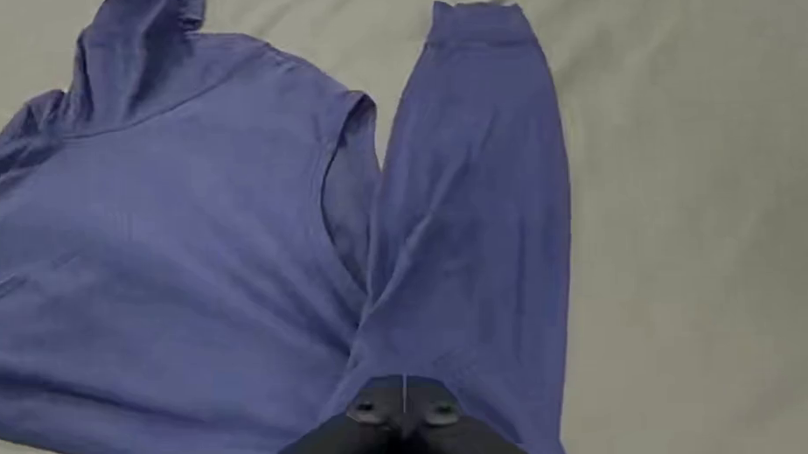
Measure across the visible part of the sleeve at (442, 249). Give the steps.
True span ≈ 12.0 cm
Edges: (373, 252), (571, 245)
Span in the image = √((571 - 373)² + (252 - 245)²) = 198 px
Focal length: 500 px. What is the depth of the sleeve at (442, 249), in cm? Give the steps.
Depth = focal length × true span / span in the image = 500 × 12.0 / 198 = 30.3 cm
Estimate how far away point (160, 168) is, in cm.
32.6
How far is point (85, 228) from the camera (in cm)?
29.8
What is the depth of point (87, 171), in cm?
32.3
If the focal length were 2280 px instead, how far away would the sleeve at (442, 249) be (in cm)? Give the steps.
Depth = focal length × true span / span in the image = 2280 × 12.0 / 198 = 138.2 cm
